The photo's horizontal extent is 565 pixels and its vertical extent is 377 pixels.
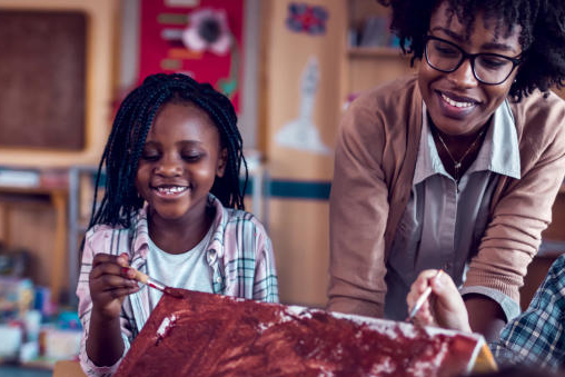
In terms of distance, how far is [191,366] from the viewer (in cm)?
125

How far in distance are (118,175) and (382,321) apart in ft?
2.77

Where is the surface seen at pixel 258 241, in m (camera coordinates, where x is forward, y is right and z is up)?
(1.82, -0.05, -0.11)

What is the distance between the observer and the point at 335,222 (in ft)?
6.16

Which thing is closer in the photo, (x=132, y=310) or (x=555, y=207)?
(x=132, y=310)

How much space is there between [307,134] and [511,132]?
164 inches

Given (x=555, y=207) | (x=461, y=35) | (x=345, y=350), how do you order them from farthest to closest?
(x=555, y=207)
(x=461, y=35)
(x=345, y=350)

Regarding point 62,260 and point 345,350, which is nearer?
point 345,350

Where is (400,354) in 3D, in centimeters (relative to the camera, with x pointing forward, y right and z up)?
(112, 15, -21)

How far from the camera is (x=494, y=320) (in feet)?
5.61

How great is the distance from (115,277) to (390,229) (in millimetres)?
697

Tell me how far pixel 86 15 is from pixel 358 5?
6.16 ft

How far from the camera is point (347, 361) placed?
1150mm

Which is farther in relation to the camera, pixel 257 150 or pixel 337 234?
pixel 257 150

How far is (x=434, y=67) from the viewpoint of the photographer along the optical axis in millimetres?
1697

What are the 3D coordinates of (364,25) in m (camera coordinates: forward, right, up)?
(5.76, 0.52, 1.03)

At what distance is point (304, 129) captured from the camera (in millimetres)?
5976

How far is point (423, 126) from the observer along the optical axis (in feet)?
6.13

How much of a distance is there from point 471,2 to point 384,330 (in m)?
0.76

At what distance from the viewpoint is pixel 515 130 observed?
1856mm

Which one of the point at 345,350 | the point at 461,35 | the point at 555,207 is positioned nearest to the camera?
the point at 345,350

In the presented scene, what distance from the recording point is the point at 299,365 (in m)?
1.17

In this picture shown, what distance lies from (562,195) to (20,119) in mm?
3691
